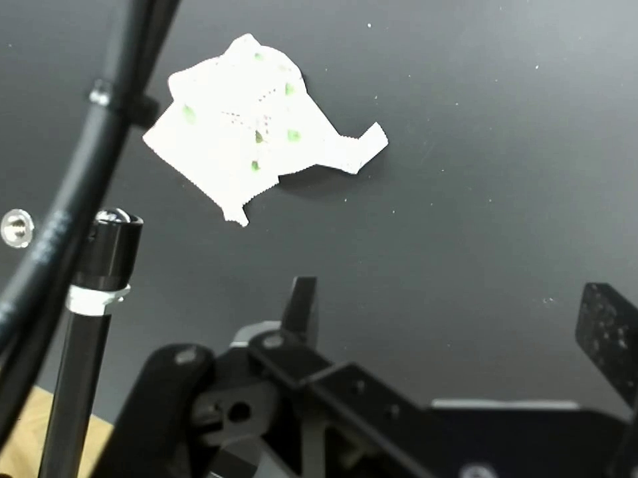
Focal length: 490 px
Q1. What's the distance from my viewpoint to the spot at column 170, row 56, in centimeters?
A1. Roughly 46.2 centimeters.

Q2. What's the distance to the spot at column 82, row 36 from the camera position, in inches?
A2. Roughly 18.9 inches.

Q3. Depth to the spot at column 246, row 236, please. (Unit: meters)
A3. Roughly 0.480 meters.

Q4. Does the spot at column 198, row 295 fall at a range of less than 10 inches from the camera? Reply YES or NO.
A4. NO.

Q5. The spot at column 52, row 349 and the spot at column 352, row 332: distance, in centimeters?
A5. Roughly 33.2 centimeters.

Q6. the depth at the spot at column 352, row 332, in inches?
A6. Roughly 18.7 inches.

